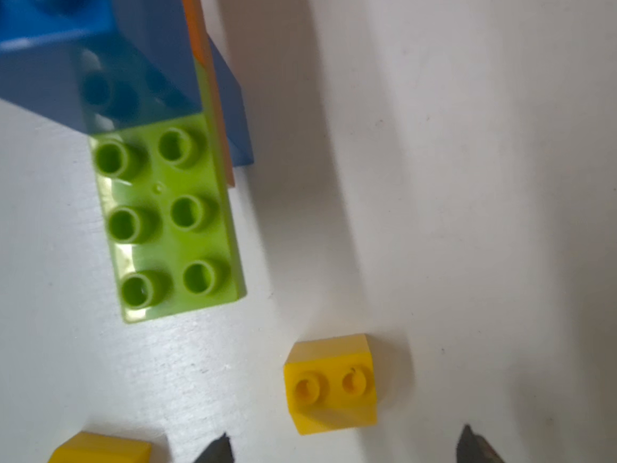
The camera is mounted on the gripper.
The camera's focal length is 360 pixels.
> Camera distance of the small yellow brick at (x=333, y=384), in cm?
12.2 cm
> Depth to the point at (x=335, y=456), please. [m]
0.151 m
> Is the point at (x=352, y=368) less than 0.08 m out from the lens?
no
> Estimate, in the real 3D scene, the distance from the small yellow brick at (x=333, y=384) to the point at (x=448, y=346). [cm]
6.1 cm
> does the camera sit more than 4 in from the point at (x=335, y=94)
yes
